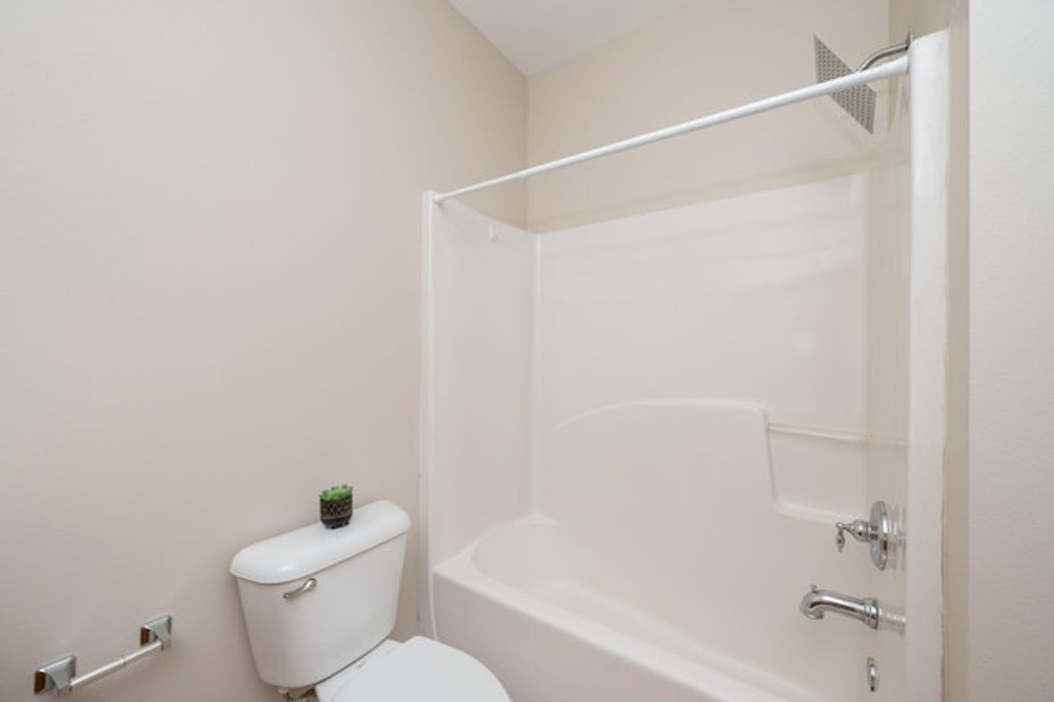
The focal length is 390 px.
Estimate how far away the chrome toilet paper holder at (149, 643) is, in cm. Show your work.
Endpoints: (33, 689), (171, 630)
True size ≈ 26.7 cm
Size in pixels = √((171 − 33)² + (689 − 630)²) = 150 px
Distance = focal length × true size ÷ size in pixels = 390 × 26.7 ÷ 150 = 69.4 cm
